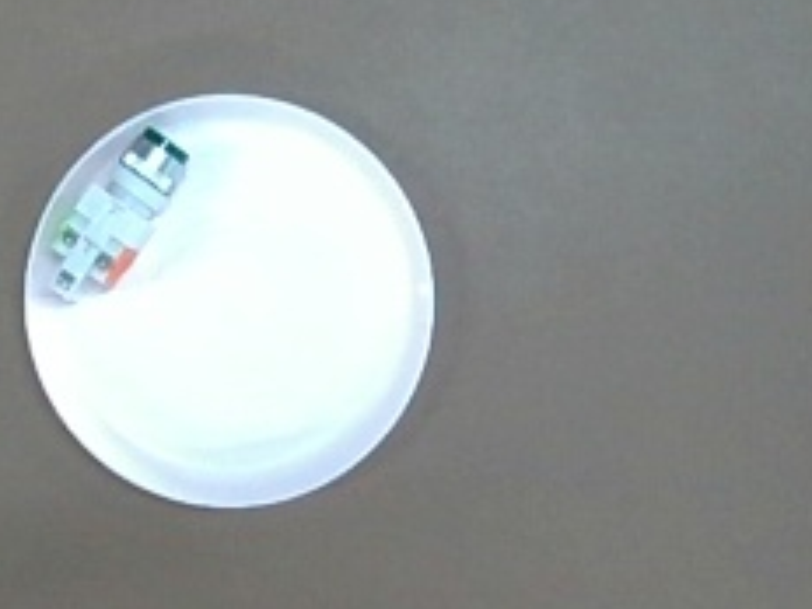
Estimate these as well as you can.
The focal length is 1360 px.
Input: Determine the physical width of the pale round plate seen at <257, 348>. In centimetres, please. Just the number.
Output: 18.3
